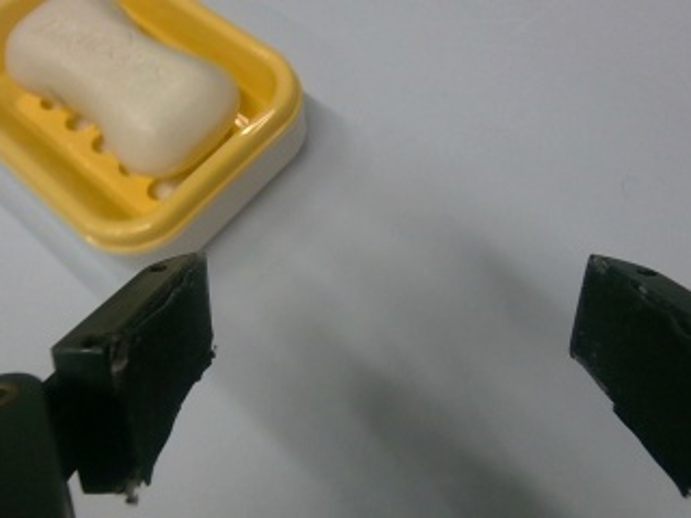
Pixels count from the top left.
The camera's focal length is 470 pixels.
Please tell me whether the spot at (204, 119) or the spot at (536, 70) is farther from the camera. The spot at (536, 70) sits farther back.
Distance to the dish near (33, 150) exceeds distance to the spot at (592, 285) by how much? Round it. 8 centimetres behind.
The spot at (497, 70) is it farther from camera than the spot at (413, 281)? Yes
